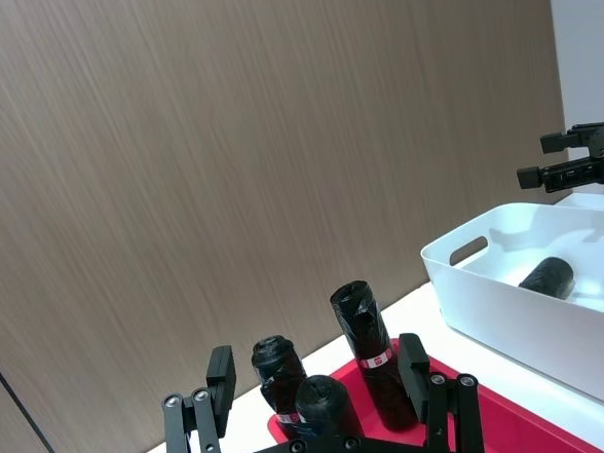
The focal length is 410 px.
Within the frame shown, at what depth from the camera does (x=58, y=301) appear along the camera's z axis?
1.490 feet

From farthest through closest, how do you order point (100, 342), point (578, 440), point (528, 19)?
point (528, 19)
point (100, 342)
point (578, 440)

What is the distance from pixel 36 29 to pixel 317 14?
0.34m

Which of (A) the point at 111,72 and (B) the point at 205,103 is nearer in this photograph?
(A) the point at 111,72

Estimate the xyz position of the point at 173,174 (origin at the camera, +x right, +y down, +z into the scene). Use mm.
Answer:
(-157, -64, 491)

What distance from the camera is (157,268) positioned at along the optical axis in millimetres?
498

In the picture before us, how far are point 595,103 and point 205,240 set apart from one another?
0.74 m

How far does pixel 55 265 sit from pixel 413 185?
0.51m

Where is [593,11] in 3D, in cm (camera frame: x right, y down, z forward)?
(49.8, -36.7, 68.5)

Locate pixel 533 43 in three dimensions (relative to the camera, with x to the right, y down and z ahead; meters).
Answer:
(0.421, -0.332, 0.726)

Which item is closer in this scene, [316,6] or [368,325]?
[368,325]

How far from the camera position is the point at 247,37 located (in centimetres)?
50.7

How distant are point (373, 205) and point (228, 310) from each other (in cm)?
26.6

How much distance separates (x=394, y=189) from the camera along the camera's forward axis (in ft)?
2.10

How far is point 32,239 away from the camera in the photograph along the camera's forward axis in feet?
1.43

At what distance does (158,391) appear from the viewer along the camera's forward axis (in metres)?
0.52

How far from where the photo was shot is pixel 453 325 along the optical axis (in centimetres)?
53.8

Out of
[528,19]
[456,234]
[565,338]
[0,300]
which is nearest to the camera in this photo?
[565,338]

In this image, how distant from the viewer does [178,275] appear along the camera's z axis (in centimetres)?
51.0

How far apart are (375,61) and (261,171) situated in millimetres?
240

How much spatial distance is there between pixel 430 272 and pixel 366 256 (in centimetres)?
13.0

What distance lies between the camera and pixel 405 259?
2.191 feet

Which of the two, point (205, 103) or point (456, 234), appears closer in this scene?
point (205, 103)
